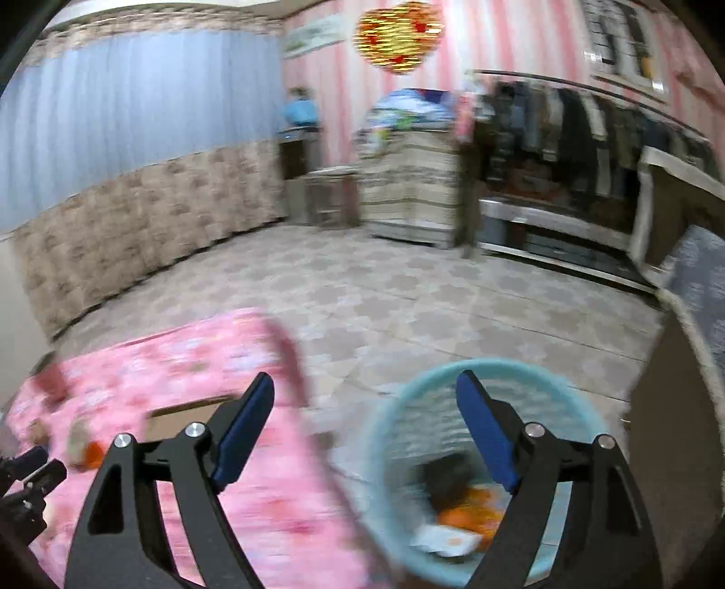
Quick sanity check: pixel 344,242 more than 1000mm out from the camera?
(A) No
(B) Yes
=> B
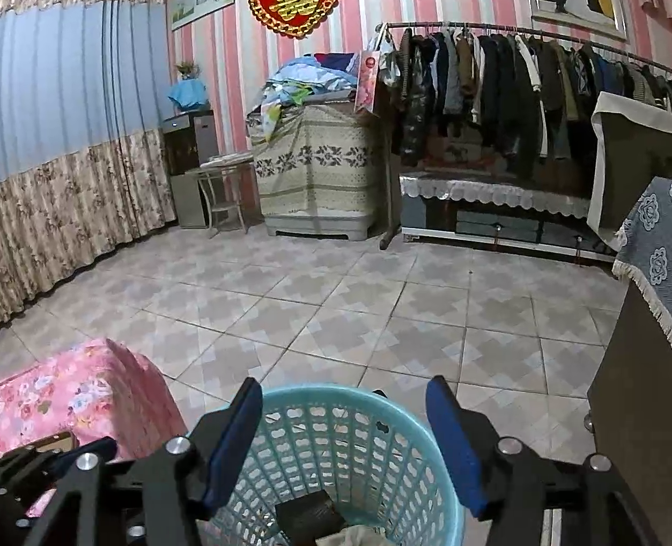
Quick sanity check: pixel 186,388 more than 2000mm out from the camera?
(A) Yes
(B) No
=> B
